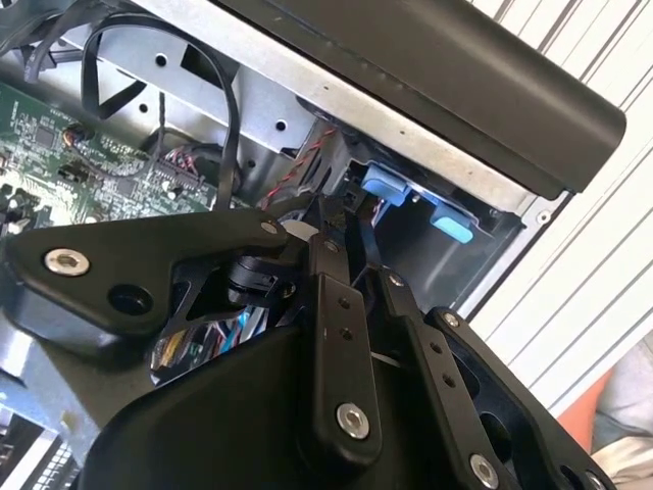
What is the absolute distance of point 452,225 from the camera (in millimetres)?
152

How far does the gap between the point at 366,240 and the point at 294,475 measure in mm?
92

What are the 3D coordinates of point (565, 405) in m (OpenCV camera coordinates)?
(0.252, 0.170, 0.420)

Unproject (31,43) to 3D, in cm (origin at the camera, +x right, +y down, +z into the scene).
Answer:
(-11.6, -7.9, 15.7)

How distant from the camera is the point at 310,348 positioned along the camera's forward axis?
7.7cm

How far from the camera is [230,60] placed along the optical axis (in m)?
0.181

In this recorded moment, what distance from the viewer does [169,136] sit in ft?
0.917

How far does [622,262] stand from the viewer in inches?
13.63

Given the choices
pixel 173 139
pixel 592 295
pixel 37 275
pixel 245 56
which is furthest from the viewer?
pixel 592 295

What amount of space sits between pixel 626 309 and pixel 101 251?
1.439 ft

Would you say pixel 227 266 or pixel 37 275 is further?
pixel 227 266

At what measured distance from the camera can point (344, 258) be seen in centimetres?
12.0

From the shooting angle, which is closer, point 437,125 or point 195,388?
point 195,388

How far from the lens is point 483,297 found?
6.35 inches

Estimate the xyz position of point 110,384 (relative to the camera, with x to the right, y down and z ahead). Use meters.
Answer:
(-0.035, 0.023, 0.064)

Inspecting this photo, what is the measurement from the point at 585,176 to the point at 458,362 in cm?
7.9

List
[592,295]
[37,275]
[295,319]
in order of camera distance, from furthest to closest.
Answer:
[592,295] > [295,319] > [37,275]

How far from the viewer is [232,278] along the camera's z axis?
0.103m

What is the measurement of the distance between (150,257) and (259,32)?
0.249 feet

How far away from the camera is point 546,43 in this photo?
27.2 cm

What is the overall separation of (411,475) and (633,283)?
38.8 centimetres

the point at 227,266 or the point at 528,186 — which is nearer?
the point at 227,266

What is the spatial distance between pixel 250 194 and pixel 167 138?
0.225 ft
